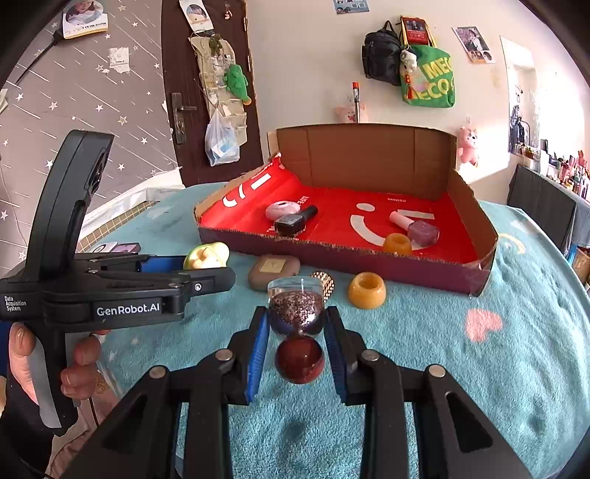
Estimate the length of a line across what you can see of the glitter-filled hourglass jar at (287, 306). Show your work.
Real span ≈ 2.8 cm
Endpoints: (268, 306), (324, 306)
Apparent span = 324 - 268 = 56 px
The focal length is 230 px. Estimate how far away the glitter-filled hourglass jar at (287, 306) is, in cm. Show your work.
Depth = focal length · real span / apparent span = 230 · 2.8 / 56 = 11.5 cm
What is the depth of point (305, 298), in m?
0.11
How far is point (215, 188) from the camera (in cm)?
59.3
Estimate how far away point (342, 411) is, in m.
0.12
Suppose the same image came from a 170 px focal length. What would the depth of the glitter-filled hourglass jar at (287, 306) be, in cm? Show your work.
Depth = focal length · real span / apparent span = 170 · 2.8 / 56 = 8.5 cm
